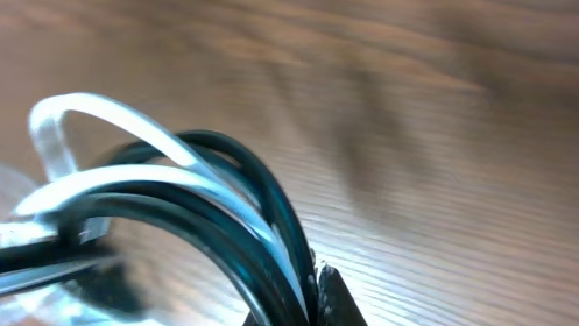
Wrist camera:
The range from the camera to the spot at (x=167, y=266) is 26.7 centimetres.
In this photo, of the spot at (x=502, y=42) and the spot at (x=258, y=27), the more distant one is the spot at (x=258, y=27).
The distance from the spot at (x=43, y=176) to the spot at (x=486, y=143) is 33.2 centimetres.
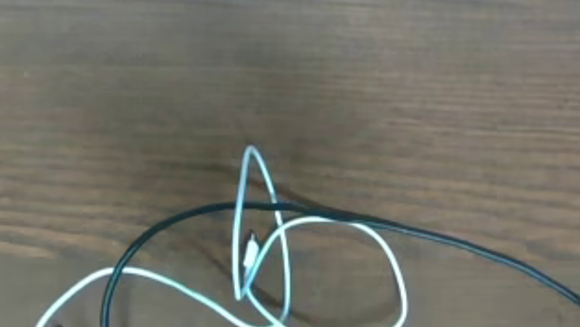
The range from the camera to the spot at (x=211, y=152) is 40.7 centimetres.
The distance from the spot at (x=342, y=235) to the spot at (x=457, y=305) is 8.2 centimetres.
